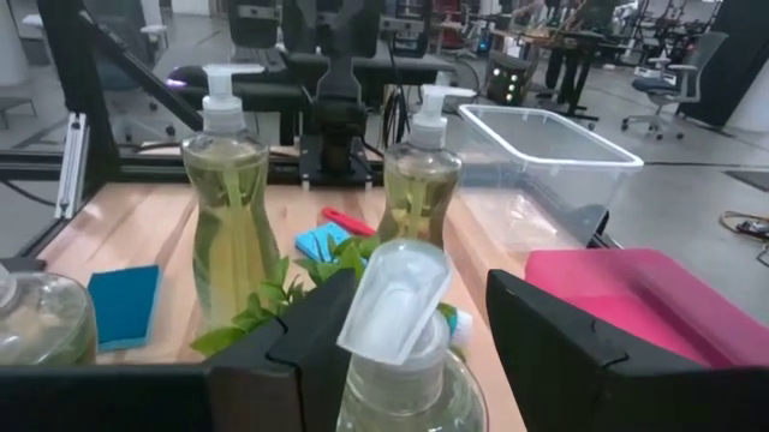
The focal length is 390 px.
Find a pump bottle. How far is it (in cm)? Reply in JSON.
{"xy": [423, 167], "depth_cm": 29.4}
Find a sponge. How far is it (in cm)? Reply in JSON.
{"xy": [124, 289], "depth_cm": 40.3}
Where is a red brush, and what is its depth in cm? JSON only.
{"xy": [353, 226], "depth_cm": 56.5}
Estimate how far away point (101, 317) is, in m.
0.369
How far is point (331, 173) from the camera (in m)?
0.676
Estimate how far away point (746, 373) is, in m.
0.038
